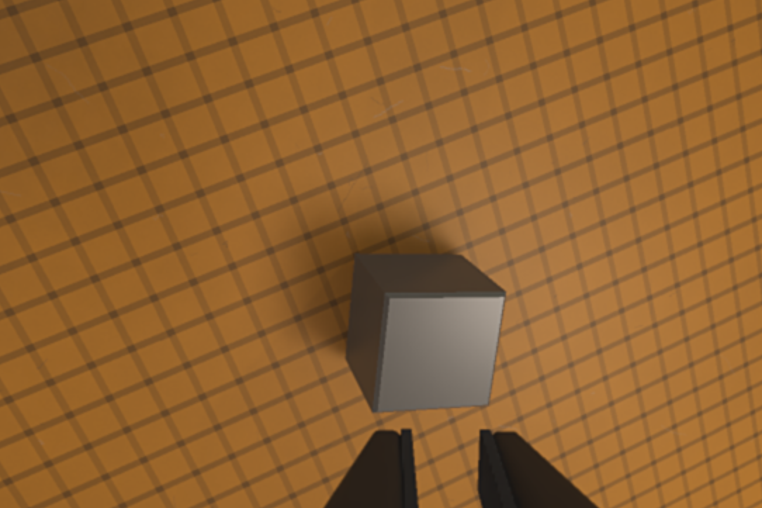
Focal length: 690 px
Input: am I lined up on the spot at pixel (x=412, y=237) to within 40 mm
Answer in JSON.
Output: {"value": true}
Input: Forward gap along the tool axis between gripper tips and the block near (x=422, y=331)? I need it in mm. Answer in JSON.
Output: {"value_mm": 57}
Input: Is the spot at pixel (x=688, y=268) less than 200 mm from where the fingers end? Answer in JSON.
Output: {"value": true}
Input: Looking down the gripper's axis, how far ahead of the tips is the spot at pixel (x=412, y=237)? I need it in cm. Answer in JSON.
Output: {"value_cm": 8.7}
